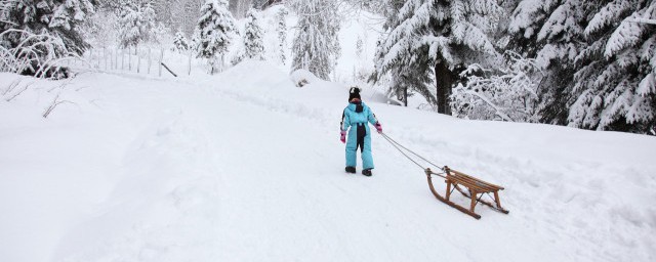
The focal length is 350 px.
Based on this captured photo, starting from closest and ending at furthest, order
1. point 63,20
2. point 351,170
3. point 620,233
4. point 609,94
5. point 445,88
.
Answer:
point 620,233, point 351,170, point 609,94, point 445,88, point 63,20

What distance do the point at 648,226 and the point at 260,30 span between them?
4172 cm

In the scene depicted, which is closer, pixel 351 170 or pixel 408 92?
pixel 351 170

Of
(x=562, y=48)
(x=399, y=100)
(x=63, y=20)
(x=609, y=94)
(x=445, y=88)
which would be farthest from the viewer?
(x=63, y=20)

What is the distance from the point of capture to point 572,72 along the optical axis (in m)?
9.17

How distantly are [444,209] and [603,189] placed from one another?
2.19m

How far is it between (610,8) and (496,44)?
379cm

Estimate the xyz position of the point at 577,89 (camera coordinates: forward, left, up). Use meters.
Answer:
(8.57, -6.03, 1.00)

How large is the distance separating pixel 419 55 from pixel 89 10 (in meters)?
18.0

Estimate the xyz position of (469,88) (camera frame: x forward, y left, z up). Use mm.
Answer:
(10453, -4184, 1254)

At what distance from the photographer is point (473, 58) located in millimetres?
10727

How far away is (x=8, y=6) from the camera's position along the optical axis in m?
16.2

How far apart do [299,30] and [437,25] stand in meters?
14.6

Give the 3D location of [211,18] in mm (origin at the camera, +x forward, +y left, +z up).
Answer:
(33406, 10957, 10571)

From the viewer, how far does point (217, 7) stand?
33094mm

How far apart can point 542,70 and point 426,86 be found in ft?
15.0

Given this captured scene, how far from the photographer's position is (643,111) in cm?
716

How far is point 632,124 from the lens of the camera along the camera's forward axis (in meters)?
7.79

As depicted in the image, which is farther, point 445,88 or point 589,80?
point 445,88

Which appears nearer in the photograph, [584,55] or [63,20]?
[584,55]

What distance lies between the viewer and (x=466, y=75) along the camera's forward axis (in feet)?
36.6

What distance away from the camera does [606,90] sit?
25.8ft

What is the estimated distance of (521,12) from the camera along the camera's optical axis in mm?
9555
